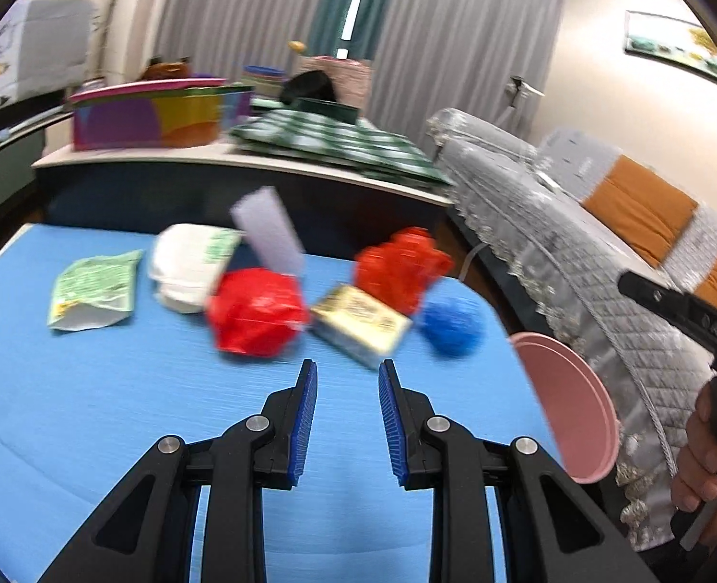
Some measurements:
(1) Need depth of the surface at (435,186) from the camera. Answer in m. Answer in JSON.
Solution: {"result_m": 0.320}
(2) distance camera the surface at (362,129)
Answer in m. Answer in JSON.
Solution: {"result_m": 0.478}
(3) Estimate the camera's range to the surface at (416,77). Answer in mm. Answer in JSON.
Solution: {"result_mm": 1650}
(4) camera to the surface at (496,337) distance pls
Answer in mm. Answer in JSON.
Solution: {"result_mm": 313}
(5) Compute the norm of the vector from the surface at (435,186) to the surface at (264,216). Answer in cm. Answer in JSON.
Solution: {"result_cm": 19.8}
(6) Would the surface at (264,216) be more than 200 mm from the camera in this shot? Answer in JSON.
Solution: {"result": true}
